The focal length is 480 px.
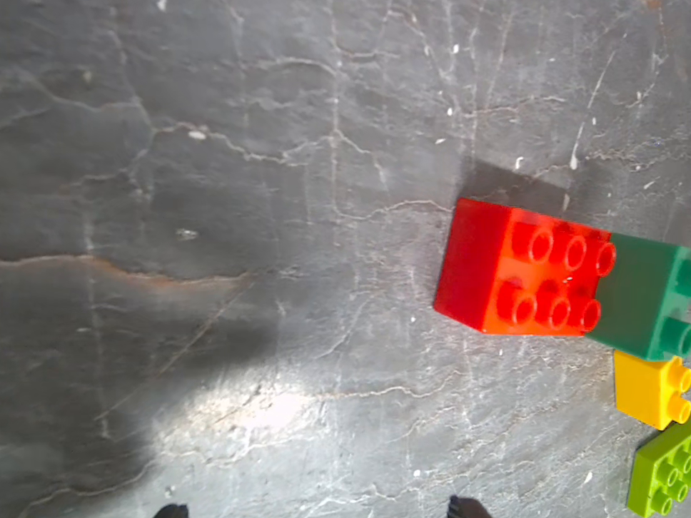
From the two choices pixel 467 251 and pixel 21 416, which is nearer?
pixel 21 416

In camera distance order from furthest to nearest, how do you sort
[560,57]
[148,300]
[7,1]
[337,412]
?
[560,57] > [337,412] > [148,300] > [7,1]

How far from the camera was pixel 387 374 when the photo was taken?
0.451ft

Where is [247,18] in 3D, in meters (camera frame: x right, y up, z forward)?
(-0.020, 0.045, 0.095)

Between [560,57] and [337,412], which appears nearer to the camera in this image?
[337,412]

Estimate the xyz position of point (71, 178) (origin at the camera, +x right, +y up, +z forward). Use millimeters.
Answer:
(-49, 14, 83)

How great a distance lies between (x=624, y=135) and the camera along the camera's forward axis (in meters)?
0.180

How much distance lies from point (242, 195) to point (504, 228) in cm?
6.7

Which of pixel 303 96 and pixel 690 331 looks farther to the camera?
pixel 690 331

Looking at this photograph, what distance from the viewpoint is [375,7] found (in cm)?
11.1

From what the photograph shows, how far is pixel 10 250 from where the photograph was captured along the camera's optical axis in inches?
3.16

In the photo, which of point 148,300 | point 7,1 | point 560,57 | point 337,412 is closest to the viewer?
point 7,1

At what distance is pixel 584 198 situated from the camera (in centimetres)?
17.4

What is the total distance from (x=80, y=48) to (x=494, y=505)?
0.189 meters

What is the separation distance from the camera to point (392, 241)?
5.06 inches

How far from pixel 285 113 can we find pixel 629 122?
0.457ft

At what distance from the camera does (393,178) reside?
4.91 inches

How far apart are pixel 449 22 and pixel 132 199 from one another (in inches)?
3.46

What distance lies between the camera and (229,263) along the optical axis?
0.340 ft

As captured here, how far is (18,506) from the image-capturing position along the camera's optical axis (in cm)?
8.9

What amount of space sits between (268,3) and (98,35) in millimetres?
34

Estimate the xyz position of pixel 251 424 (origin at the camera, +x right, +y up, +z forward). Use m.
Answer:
(-0.023, -0.038, 0.115)

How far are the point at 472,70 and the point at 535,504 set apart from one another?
6.45 inches
